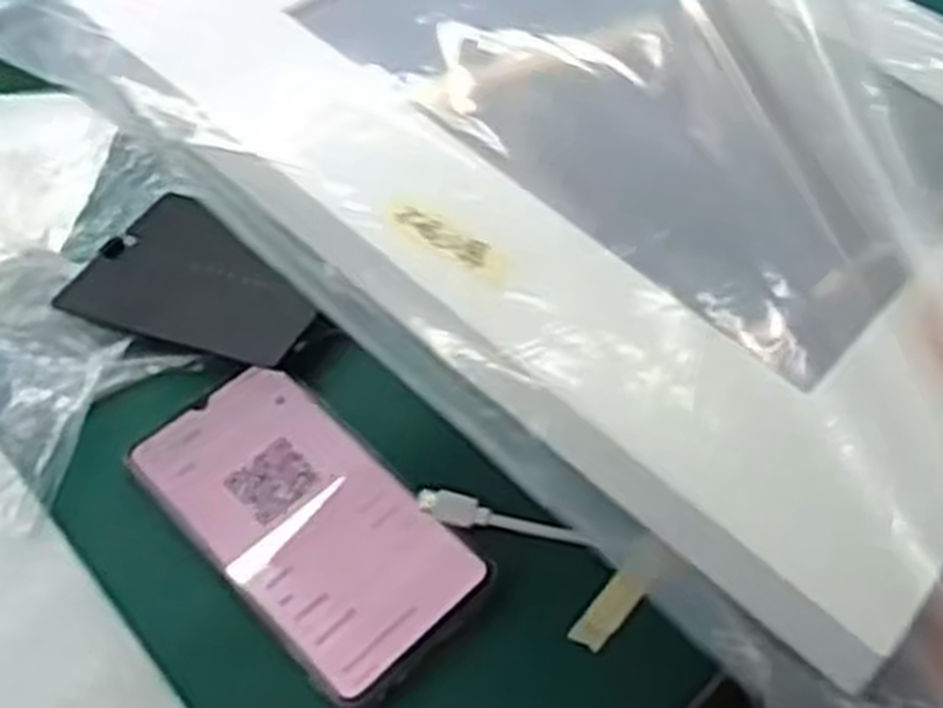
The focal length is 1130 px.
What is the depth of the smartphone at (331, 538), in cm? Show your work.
Opposite edges: (185, 410), (421, 656)
True size across the line of sight ≈ 13.0 cm
Apparent size = √((421 − 185)² + (656 − 410)²) = 341 px
Depth = focal length × true size / apparent size = 1130 × 13.0 / 341 = 43.1 cm
